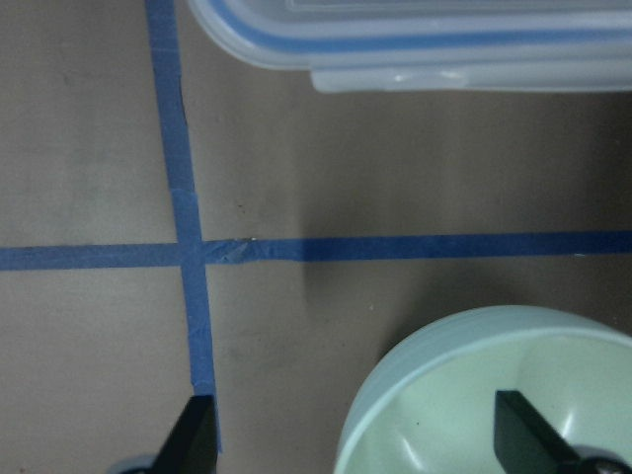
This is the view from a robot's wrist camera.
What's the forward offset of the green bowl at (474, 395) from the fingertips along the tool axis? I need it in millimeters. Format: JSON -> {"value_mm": 42}
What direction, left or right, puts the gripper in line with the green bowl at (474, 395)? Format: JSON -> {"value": "right"}
